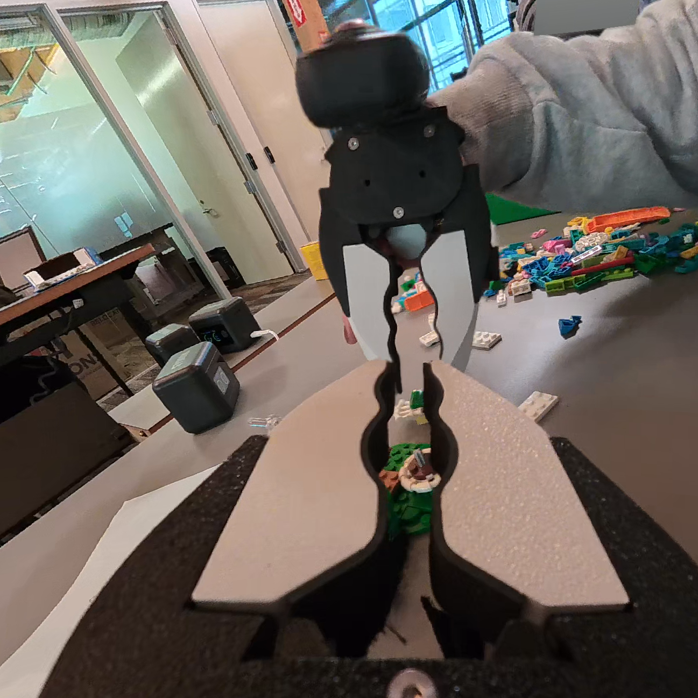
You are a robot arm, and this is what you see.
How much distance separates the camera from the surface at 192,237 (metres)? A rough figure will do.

4.13

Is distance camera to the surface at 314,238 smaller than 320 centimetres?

No

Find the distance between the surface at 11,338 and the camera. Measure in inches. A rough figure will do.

62

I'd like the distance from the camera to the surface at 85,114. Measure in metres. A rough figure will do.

3.78

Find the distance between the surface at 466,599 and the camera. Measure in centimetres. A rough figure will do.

6

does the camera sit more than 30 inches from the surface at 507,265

No

